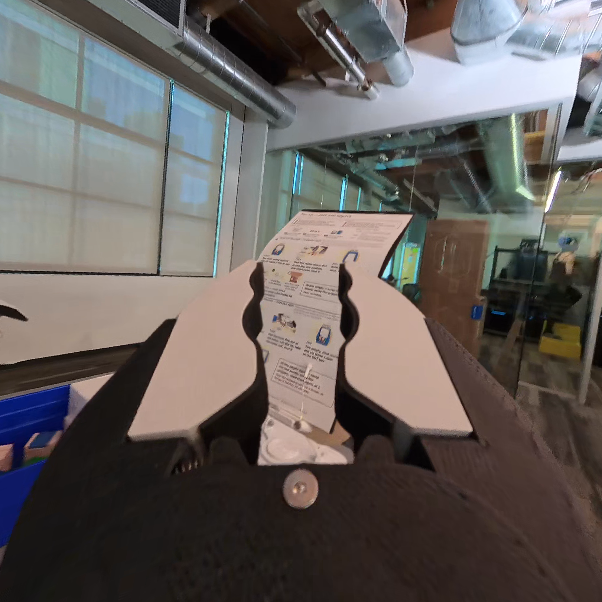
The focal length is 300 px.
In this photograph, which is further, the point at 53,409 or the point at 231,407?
the point at 53,409

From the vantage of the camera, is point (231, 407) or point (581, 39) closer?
point (231, 407)

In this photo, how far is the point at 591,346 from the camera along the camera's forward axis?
9.649ft

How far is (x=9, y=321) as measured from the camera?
2352 mm

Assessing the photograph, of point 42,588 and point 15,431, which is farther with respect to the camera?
point 15,431

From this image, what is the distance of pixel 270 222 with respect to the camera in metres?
3.973

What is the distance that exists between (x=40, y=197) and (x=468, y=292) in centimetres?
377.5

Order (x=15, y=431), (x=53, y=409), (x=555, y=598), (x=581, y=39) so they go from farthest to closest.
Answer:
1. (x=581, y=39)
2. (x=53, y=409)
3. (x=15, y=431)
4. (x=555, y=598)

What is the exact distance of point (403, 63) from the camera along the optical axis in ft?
7.715

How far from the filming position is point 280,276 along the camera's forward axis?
60.2 centimetres

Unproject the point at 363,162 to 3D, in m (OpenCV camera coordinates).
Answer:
(0.980, -2.208, 4.504)

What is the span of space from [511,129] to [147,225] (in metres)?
4.127

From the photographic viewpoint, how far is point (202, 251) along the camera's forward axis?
11.972ft

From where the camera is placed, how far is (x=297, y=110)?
3.296 metres

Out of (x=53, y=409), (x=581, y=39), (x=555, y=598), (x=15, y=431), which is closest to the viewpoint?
(x=555, y=598)

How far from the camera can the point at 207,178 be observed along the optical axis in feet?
11.521

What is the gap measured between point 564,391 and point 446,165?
3462mm

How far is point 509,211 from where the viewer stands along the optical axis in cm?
451.9

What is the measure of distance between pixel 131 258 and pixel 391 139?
3.239 meters

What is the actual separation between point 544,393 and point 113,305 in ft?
14.576

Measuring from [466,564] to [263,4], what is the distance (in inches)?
140.67

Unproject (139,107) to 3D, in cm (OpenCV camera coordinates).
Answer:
(-158.1, -192.1, 280.3)

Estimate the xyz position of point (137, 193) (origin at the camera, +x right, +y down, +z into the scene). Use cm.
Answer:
(-164.2, -111.0, 294.8)
